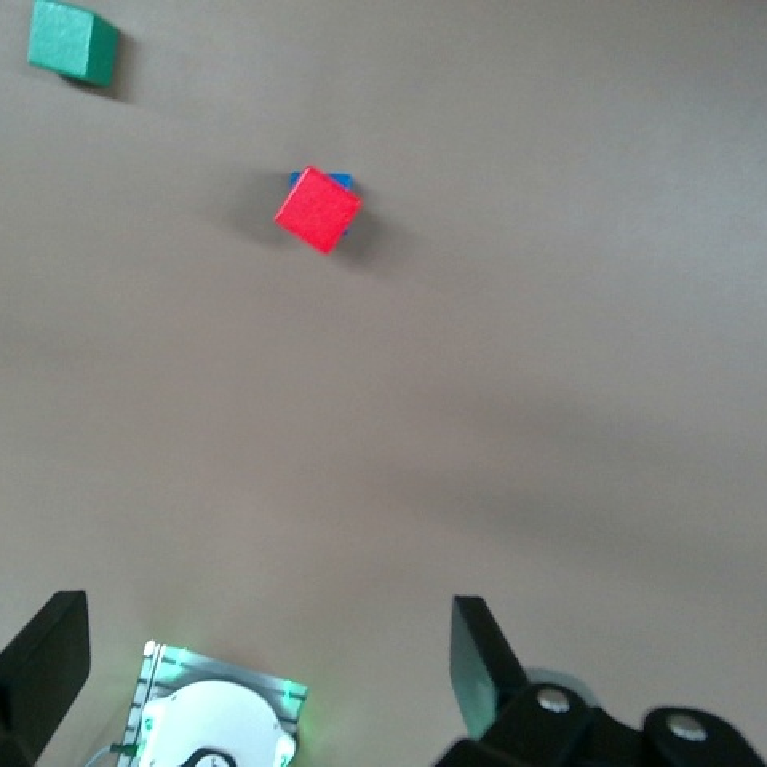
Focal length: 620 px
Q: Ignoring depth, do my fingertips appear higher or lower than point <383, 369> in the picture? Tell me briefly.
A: In the picture, the fingertips appear lower than point <383, 369>.
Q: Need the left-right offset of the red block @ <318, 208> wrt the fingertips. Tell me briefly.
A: About 0.6 in to the right.
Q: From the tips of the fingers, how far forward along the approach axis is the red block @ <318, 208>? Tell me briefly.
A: 12.7 in in the pointing direction.
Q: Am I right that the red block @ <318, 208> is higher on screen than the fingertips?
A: Yes.
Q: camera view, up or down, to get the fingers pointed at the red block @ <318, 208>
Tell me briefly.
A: Up in the wrist-cam view.
